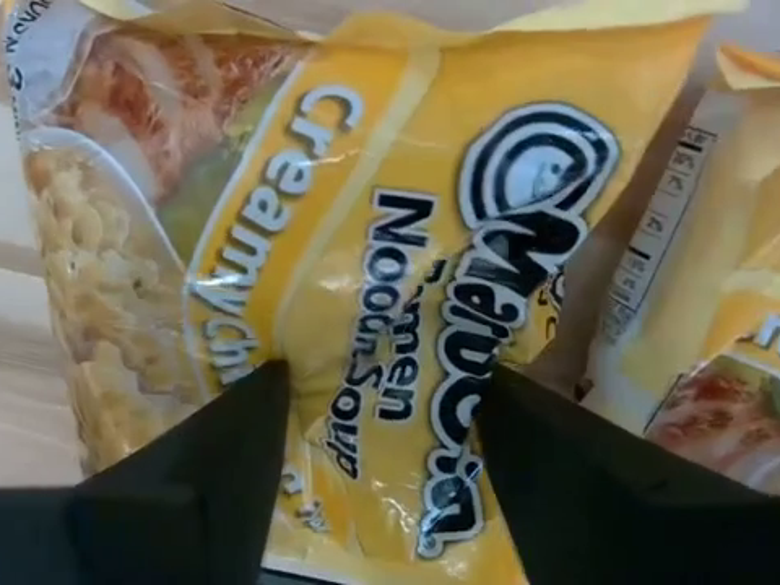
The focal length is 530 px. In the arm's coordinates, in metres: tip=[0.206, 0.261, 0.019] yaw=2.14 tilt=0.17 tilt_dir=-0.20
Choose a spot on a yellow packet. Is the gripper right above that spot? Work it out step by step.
Yellow packet: at (343, 244)
Going straight down, the gripper lands at: (382, 383)
Error right in the picture ≈ -0.008 m
Error up in the picture ≈ 0.035 m
Picture right, in the arm's axes = (cos(yaw), sin(yaw)) = (cos(2.14), sin(2.14)) = (-0.539, 0.842)
Picture up, in the arm's axes = (-sin(yaw), cos(yaw)) = (-0.842, -0.539)
Move = error right × picture right + error up × picture up = -0.008 × (-0.539, 0.842) + 0.035 × (-0.842, -0.539) = (-0.025, -0.026) m
Target = tip + move = (0.206, 0.261) + (-0.025, -0.026) = (0.181, 0.235) m
Distance to move = √((-0.025)² + (-0.026)²) = 0.036 m
Lined up (within 0.02 m)? 0.036 ≥ 0.02, so no
